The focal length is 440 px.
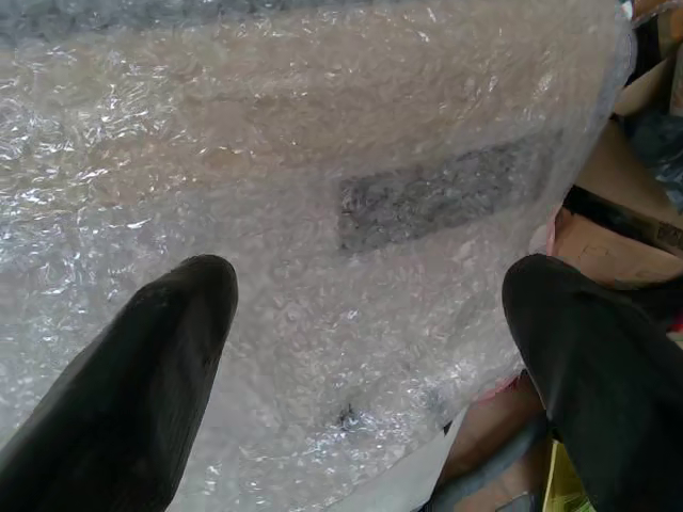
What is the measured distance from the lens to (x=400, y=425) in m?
0.320

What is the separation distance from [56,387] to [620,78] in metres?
0.278

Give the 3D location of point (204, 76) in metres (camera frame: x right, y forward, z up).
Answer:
(-0.049, 0.152, 0.063)

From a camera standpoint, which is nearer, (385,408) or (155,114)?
(155,114)

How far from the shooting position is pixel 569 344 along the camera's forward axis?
0.247 ft

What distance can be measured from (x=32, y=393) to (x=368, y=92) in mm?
194

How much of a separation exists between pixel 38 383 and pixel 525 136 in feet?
0.853

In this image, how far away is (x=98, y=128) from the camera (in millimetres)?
145

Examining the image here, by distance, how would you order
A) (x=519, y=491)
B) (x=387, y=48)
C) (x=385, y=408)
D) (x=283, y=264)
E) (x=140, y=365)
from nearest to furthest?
(x=140, y=365), (x=387, y=48), (x=283, y=264), (x=385, y=408), (x=519, y=491)

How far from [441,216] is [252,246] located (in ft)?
0.340

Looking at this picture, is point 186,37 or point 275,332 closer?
point 186,37

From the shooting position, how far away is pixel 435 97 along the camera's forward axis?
0.633 ft

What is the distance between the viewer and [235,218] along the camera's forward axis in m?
0.183

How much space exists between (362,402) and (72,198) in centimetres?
21.8

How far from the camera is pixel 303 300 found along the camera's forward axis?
0.229 meters

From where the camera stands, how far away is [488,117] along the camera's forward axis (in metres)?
0.211

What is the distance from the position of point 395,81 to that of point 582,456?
0.501 ft

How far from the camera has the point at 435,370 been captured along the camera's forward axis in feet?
0.985

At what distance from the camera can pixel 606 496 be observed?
0.224 ft

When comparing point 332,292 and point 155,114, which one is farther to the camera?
point 332,292

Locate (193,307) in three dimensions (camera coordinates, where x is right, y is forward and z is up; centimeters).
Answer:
(-2.6, 7.7, -0.9)

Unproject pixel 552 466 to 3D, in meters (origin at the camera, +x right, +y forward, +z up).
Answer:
(0.395, 0.821, -0.402)

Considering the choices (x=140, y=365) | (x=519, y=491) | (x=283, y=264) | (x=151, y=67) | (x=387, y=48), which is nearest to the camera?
(x=140, y=365)
